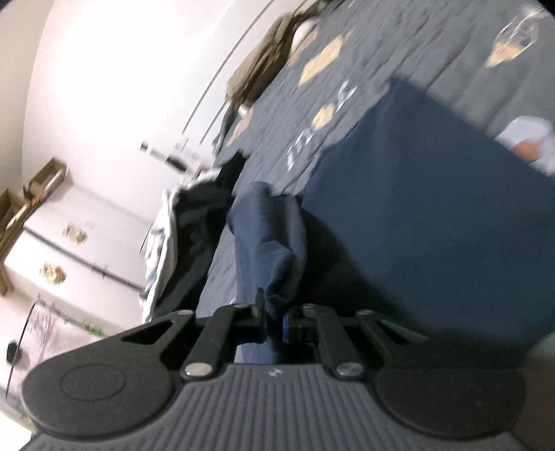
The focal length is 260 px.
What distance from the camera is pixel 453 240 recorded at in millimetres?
145

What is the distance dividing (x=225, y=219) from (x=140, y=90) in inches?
63.54

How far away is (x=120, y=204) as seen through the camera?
2.256 metres

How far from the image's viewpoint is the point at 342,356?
6.2cm

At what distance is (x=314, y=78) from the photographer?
635mm

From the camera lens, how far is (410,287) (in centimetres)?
15.6

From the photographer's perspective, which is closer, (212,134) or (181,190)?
(181,190)

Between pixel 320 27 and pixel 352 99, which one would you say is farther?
pixel 320 27

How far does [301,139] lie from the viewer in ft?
1.594

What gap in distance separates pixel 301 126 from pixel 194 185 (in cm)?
39.3

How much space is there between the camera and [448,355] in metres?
0.053

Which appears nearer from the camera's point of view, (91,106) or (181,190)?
(181,190)

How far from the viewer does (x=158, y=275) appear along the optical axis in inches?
24.63

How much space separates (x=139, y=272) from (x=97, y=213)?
761mm

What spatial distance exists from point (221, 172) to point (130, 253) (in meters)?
1.789

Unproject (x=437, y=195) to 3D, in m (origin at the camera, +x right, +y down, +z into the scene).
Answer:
(0.125, -0.028, 0.168)

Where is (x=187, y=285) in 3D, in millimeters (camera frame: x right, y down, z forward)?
(-215, 133, 603)

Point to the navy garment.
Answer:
(271, 239)
